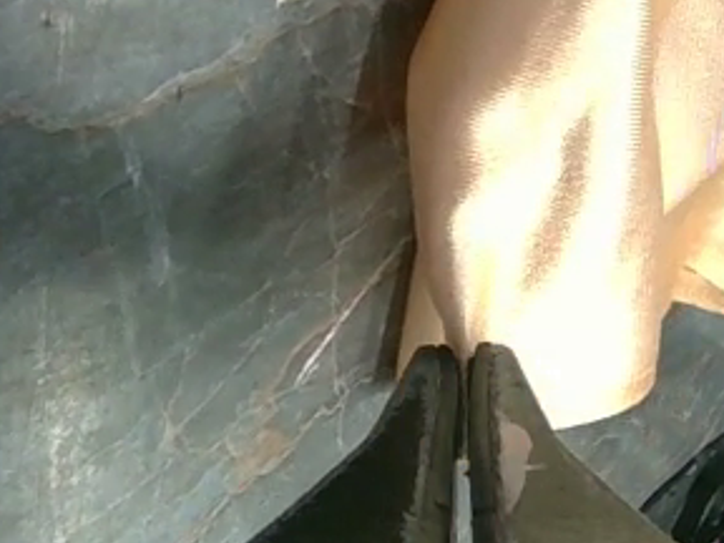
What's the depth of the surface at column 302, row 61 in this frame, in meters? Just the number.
0.133

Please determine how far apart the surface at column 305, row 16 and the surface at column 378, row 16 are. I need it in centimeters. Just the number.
1.4

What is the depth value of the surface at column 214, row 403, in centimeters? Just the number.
15.6

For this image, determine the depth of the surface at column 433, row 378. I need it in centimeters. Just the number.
12.7

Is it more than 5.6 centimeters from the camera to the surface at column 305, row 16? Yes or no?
Yes.

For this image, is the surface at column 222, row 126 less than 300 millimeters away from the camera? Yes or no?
Yes.

